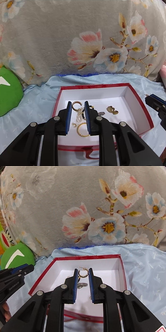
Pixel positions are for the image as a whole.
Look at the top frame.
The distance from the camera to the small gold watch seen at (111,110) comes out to 31.3 centimetres.
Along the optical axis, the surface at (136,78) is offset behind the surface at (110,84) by 12.8 centimetres.
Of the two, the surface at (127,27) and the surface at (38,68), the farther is the surface at (38,68).
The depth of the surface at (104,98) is 38.3 centimetres.
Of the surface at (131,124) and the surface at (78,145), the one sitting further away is the surface at (131,124).
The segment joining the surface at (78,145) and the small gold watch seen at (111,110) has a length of 19.9 centimetres.
